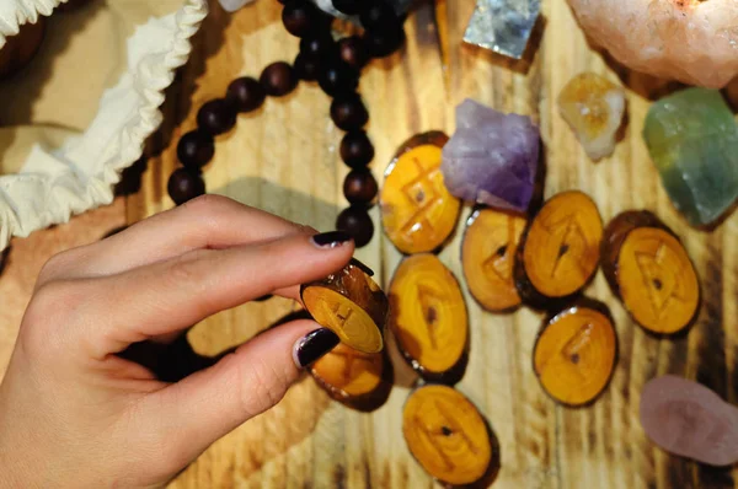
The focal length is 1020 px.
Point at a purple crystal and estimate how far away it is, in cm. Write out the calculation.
Location: (491, 157)
Endpoints: (466, 100), (514, 209)
Span in the image = sqrt((514 - 466)**2 + (209 - 100)**2) = 119 px
Physical span ~ 3.0 cm
Depth = focal length * physical span / span in the image = 1020 * 3.0 / 119 = 25.7 cm
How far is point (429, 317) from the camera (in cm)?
25.7
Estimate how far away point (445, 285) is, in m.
0.26
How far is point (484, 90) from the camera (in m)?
0.27
